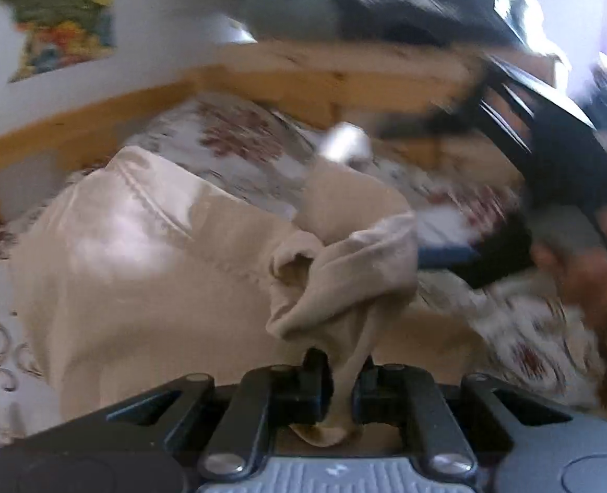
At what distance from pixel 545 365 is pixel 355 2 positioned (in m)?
0.538

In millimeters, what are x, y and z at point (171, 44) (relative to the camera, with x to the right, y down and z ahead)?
(-314, -465, 774)

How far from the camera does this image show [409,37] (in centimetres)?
50.0

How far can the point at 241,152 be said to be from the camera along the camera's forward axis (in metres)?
0.623

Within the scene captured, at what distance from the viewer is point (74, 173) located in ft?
2.089

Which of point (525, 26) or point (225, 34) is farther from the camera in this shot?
point (225, 34)

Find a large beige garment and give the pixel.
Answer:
(146, 261)

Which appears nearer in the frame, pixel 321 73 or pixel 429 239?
pixel 429 239

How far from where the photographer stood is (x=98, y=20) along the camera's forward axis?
24.47 inches

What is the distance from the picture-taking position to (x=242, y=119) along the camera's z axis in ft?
2.225

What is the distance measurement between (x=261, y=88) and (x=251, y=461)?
780 millimetres

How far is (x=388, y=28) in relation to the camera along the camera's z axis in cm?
50.0

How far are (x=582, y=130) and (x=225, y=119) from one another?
2.006ft

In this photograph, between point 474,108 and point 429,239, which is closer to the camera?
point 474,108

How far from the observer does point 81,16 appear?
0.590 m

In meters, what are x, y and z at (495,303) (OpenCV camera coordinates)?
(0.185, 0.055, 0.341)

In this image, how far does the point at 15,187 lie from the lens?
22.04 inches

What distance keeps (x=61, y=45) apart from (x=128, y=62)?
0.538ft
